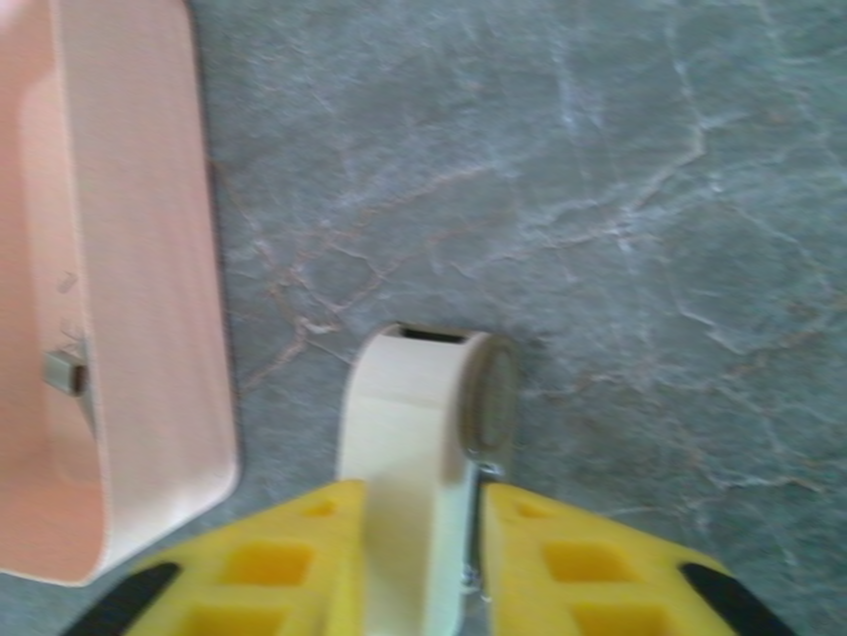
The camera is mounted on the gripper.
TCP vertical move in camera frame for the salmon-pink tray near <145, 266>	up
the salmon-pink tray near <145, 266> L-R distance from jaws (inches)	left 2.9
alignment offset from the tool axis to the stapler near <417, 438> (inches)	left 0.1, up 0.5
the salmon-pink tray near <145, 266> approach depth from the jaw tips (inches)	2.2
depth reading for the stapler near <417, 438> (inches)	3.5
